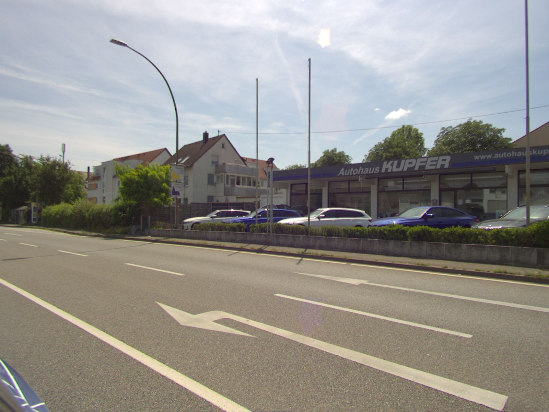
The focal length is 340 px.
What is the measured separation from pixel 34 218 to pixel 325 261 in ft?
169

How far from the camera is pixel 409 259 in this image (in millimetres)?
9378

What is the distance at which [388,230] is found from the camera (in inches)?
410

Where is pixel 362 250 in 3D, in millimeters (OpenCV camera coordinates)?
(2824, 1379, 10873)

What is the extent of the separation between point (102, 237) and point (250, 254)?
44.1ft

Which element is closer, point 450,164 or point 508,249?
point 508,249

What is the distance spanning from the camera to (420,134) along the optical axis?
64293 mm

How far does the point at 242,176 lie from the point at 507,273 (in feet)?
133

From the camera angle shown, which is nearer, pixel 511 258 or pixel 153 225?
pixel 511 258

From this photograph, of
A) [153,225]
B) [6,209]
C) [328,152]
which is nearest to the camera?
[153,225]

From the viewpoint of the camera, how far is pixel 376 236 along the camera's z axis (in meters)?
10.8

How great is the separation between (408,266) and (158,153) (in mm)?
62025

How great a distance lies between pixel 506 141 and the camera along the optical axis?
38108 mm

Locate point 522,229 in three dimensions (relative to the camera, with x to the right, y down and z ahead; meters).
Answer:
(6.03, 0.54, 8.20)

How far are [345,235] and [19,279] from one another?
29.4 ft

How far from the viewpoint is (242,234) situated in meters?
14.7

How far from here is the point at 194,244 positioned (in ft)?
48.5

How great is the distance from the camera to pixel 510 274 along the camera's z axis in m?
6.98

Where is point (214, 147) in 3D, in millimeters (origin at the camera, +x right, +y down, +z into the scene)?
(-7938, -7590, 45933)

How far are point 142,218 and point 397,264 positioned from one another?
17.8 meters

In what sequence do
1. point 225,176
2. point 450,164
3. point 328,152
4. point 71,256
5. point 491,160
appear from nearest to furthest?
point 71,256
point 491,160
point 450,164
point 225,176
point 328,152

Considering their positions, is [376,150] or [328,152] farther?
[328,152]

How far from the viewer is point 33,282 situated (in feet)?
24.7
